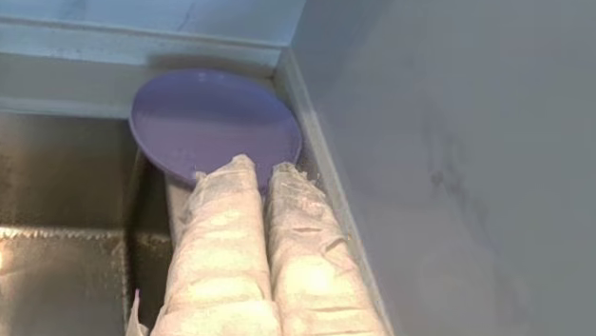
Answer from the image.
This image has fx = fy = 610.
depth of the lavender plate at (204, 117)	0.750 m
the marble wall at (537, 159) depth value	0.421 m
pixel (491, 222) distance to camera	0.455 m
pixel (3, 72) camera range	0.713 m
